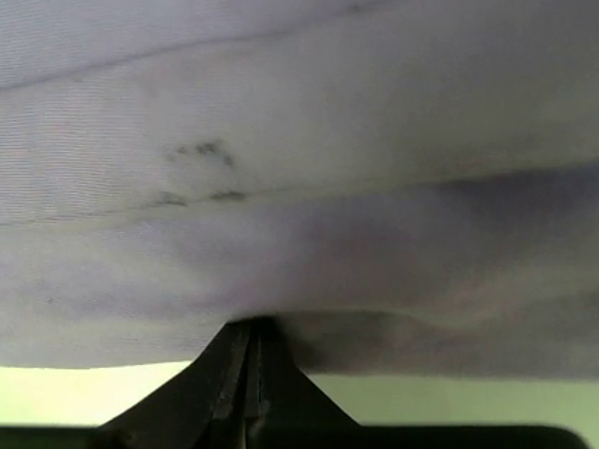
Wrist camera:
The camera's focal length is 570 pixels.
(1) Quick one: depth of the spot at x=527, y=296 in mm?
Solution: That's 114mm.
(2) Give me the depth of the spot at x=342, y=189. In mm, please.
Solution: Maybe 116mm.
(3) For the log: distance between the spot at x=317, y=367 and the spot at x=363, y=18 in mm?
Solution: Straight line: 84mm.
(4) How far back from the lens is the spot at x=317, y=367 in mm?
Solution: Approximately 144mm.
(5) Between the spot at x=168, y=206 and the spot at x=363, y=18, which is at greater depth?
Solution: The spot at x=168, y=206, it's more distant.
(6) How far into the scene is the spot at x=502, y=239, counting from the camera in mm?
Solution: 110mm or so.
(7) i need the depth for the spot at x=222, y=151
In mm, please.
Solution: Roughly 115mm.
